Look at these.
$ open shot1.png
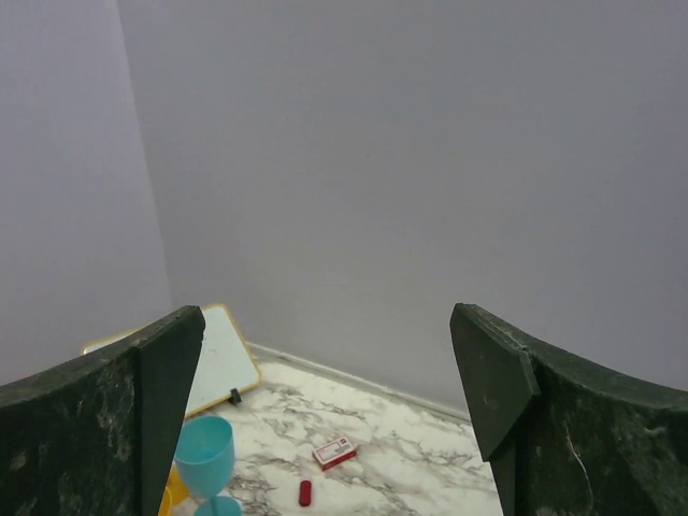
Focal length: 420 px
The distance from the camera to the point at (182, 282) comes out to 1.116 meters.
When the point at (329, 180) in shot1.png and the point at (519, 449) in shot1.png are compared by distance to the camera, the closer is the point at (519, 449) in shot1.png.
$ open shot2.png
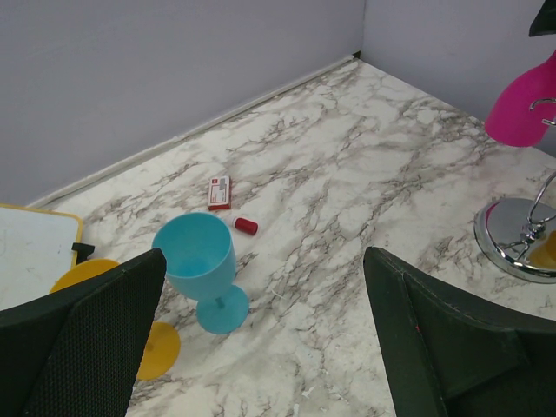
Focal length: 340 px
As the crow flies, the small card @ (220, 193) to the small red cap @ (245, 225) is 0.089 meters.
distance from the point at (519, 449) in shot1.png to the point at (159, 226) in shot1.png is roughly 1.113 meters
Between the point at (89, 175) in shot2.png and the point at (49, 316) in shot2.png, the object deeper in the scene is the point at (89, 175) in shot2.png.
